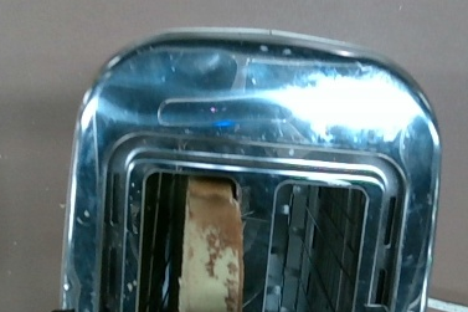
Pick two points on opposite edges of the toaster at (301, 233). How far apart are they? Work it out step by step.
Real span ≈ 14.8 cm
Opposite edges: (65, 232), (432, 235)
Span in pixels = √((432 − 65)² + (235 − 232)²) = 367 px
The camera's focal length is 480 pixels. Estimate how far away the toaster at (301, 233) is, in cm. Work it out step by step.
Distance from the camera = focal length × real span / span in pixels = 480 × 14.8 / 367 = 19.4 cm
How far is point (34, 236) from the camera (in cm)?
37.3
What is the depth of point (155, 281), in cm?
21.3
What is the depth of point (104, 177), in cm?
18.7
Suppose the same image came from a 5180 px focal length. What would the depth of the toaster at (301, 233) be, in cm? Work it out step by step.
Distance from the camera = focal length × real span / span in pixels = 5180 × 14.8 / 367 = 208.9 cm
